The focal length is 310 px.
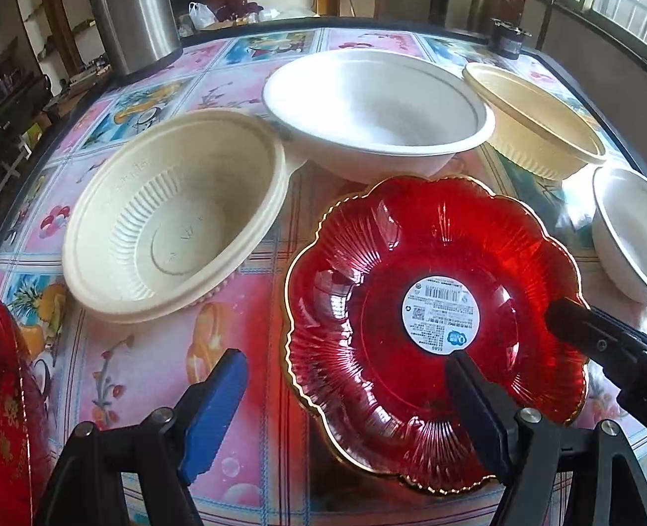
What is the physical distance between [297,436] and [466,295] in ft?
0.376

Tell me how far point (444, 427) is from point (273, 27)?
0.591 meters

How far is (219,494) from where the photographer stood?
0.110 metres

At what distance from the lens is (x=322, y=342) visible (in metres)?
0.130

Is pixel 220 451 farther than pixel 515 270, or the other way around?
pixel 515 270

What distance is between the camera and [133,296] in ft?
0.520

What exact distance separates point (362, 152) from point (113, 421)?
0.200 meters

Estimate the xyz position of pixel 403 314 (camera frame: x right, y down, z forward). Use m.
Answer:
(0.040, 0.026, 0.151)

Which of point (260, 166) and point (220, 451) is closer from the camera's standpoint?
point (220, 451)

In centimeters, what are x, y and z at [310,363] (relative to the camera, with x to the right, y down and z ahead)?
(-0.6, 4.1, 12.1)

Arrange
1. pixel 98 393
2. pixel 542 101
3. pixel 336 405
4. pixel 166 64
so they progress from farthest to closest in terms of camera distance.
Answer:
pixel 166 64 > pixel 542 101 > pixel 98 393 > pixel 336 405

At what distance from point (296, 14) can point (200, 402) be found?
2.199 m

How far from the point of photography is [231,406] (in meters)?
0.095

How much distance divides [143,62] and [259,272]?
437 mm

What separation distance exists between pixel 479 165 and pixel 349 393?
192 millimetres

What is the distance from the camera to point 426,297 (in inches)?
6.11

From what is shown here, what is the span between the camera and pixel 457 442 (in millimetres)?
108

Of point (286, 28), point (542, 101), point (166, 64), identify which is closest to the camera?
point (542, 101)

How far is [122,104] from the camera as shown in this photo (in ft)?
1.028

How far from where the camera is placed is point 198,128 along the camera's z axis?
0.592ft

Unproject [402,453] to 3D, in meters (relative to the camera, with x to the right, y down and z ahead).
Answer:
(0.031, 0.077, 0.104)

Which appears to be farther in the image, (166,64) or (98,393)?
(166,64)

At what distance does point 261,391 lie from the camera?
137mm
